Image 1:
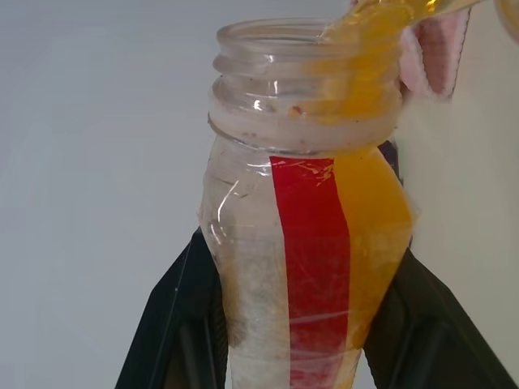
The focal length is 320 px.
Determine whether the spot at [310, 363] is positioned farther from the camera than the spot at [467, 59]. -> nope
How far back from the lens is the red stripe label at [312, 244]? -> 0.058 meters
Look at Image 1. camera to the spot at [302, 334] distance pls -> 0.069 meters
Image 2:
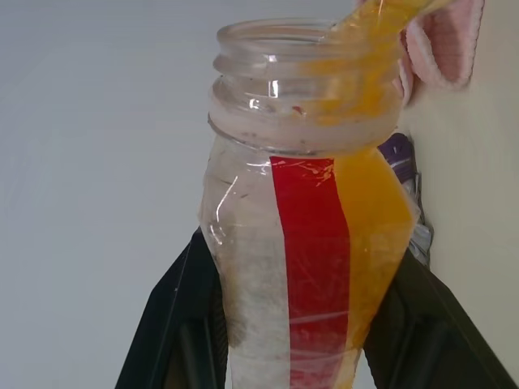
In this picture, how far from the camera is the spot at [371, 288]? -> 0.062 meters
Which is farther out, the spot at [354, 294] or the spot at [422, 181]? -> the spot at [422, 181]
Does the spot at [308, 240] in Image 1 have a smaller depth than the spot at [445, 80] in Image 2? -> yep
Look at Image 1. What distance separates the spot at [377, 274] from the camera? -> 0.061 meters
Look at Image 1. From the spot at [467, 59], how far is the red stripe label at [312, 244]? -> 0.378 meters
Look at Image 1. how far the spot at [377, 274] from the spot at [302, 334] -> 0.021 meters
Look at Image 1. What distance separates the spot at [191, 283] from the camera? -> 0.063 meters
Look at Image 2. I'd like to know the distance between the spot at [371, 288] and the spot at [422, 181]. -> 0.457 meters
